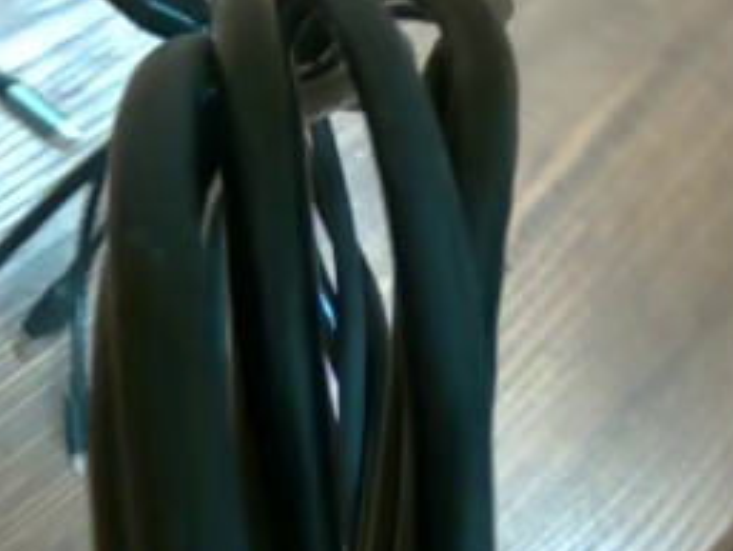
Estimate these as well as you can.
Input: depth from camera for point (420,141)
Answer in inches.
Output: Roughly 2.9 in
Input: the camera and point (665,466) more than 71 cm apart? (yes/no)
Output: No
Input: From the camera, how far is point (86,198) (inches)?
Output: Roughly 14.2 in
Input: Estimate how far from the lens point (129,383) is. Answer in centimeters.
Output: Roughly 6.2 cm
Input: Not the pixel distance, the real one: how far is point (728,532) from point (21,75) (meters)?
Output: Roughly 0.362 m
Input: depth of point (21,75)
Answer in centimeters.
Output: Roughly 35.7 cm
